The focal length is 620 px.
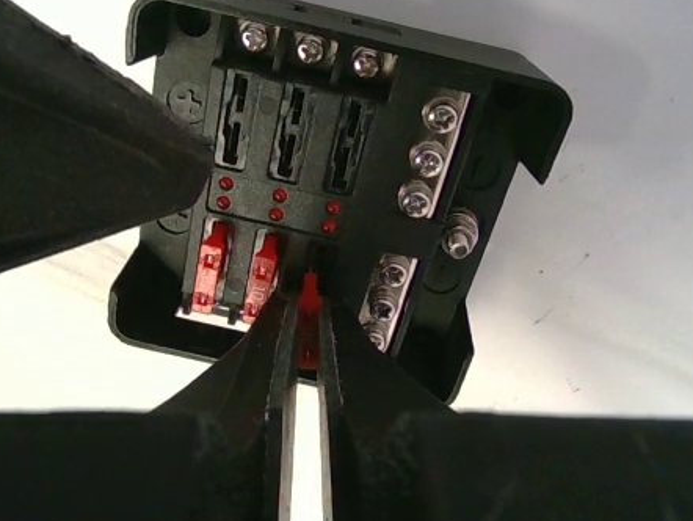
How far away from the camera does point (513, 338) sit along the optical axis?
195 mm

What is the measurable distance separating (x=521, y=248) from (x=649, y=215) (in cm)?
3.5

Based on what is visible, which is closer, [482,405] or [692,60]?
[692,60]

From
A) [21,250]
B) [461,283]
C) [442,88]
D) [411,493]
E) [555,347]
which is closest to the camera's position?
[411,493]

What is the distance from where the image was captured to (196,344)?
16.0cm

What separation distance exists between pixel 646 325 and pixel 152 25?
161 millimetres

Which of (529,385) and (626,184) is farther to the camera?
(529,385)

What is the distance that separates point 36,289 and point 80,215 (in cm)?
14.2

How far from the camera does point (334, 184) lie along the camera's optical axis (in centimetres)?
14.1

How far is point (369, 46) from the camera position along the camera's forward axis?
0.119 meters

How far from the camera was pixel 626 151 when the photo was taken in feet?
0.527

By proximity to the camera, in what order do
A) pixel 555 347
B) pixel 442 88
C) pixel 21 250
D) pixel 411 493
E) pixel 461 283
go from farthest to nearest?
pixel 555 347 > pixel 461 283 > pixel 442 88 > pixel 21 250 > pixel 411 493

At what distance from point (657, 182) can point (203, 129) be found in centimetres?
11.8

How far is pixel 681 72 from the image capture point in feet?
0.490

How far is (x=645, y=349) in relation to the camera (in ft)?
0.636

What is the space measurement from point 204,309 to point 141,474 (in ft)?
0.367

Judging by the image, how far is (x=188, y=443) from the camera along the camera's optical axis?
41mm

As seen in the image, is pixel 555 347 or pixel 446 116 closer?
pixel 446 116

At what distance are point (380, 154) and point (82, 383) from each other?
0.144 metres

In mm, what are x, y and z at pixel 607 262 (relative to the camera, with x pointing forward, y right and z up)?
(179, 74, -1)

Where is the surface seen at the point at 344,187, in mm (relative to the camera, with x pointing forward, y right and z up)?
(141, -1, 17)

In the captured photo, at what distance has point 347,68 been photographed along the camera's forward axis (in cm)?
13.1

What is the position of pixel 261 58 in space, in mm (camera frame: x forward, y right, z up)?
(132, -19, 44)
